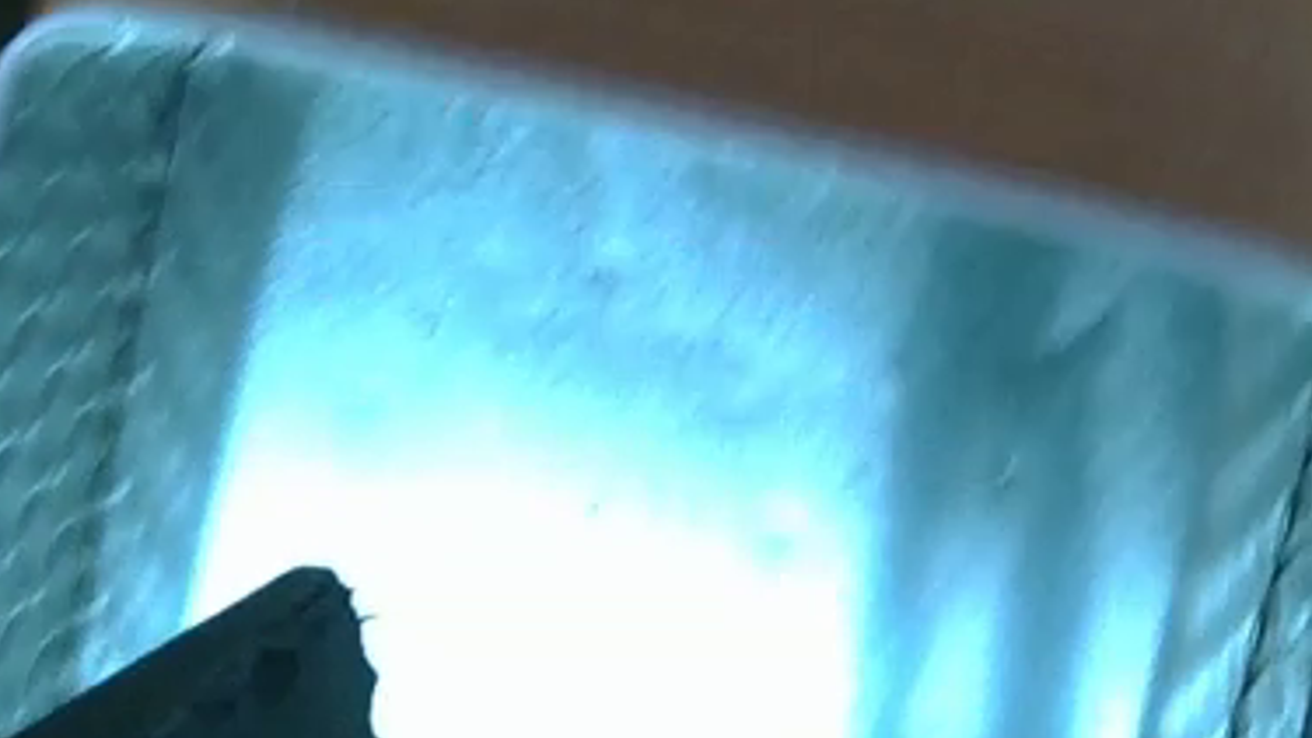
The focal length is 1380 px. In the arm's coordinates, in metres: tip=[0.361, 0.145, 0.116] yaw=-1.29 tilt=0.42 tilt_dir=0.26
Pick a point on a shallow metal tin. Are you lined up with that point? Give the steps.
Shallow metal tin: pixel (848, 540)
Spot straight below the gripper: (853, 351)
Error right in the image ≈ -0.002 m
Error up in the image ≈ -0.029 m
Image right, in the arm's axes = (cos(yaw), sin(yaw)) = (cos(-1.29), sin(-1.29)) = (0.277, -0.961)
Image up, in the arm's axes = (-sin(yaw), cos(yaw)) = (0.961, 0.277)
Move = error right * image right + error up * image up = -0.002 * (0.277, -0.961) + (-0.029) * (0.961, 0.277) = (-0.028, -0.006) m
Target = tip + move = (0.361, 0.145) + (-0.028, -0.006) = (0.333, 0.139) m
Length of the move = sqrt((-0.028)^2 + (-0.006)^2) = 0.029 m
Lined up (within 0.02 m)? 0.029 >= 0.02, so no
